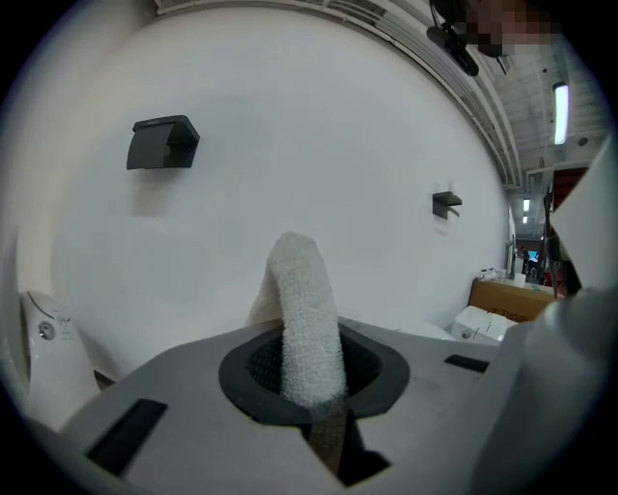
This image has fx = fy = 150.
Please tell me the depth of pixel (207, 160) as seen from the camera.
~35.5 cm
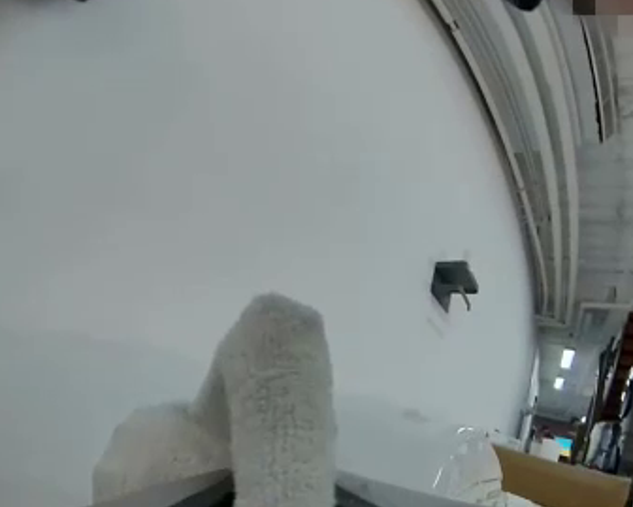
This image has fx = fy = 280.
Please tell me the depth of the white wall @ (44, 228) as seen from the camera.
~24.7 cm
